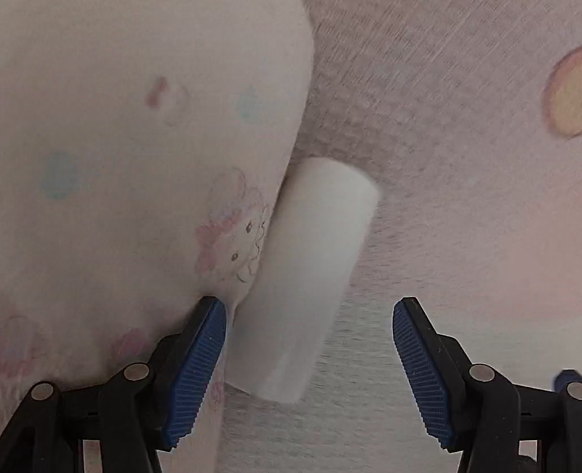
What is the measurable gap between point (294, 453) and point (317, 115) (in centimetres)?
16.6

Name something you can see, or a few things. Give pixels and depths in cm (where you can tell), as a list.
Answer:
- printed pillow (67, 122)
- white roll (307, 277): 12.8 cm
- pink cartoon blanket (463, 8): 9.9 cm

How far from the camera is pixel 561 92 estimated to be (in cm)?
12.1

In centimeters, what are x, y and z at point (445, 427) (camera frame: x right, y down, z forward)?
(3.4, 4.4, 6.4)

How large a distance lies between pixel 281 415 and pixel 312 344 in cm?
5.4

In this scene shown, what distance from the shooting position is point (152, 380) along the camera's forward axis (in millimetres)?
75

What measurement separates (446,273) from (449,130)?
94mm

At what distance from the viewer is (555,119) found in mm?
136

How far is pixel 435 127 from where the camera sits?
14.6 centimetres

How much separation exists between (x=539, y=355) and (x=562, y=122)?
21.0cm

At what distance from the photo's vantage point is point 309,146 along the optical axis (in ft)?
0.517

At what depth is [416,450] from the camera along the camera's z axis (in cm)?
17.8

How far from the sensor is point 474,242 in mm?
200

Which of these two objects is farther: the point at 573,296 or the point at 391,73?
the point at 573,296

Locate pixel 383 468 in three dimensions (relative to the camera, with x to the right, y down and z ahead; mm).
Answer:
(52, 139, 168)

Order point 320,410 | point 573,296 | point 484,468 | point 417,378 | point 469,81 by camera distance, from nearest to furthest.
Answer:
point 484,468, point 417,378, point 469,81, point 320,410, point 573,296

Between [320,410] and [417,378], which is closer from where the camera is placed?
[417,378]

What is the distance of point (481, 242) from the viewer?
20.1cm
